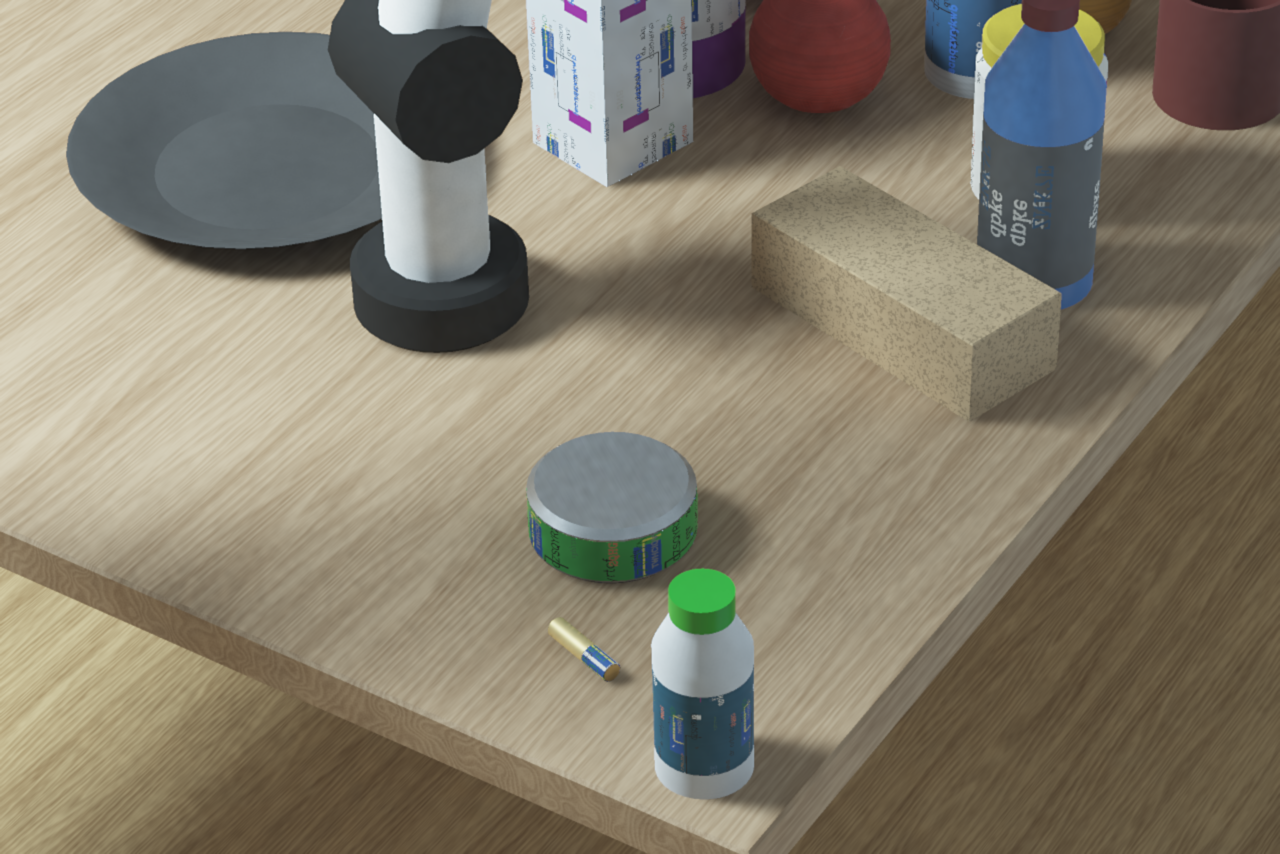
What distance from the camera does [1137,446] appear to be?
2725mm

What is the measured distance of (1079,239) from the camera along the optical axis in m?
1.835

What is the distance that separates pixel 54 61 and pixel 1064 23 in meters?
0.659

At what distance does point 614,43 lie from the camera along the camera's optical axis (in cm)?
190.8

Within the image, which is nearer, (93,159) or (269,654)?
(269,654)

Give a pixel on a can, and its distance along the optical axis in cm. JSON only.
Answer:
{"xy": [612, 507], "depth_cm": 167.8}

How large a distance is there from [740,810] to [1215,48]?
63.0 centimetres

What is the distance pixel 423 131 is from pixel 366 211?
18.0 centimetres

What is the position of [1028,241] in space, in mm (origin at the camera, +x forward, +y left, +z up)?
(1829, -208, 99)

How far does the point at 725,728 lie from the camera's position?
154.1 centimetres

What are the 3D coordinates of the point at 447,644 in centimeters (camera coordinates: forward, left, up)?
(165.4, 9.3, -10.5)

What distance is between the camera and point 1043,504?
1.728 metres

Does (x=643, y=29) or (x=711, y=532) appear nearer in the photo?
(x=711, y=532)

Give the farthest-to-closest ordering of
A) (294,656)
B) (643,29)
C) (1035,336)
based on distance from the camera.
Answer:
1. (643,29)
2. (1035,336)
3. (294,656)

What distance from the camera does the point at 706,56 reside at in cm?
202.0

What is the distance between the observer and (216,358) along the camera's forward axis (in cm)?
184.1

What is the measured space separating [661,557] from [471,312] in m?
0.215

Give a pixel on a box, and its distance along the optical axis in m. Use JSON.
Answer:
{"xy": [906, 292], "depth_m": 1.787}

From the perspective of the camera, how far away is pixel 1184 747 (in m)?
2.451
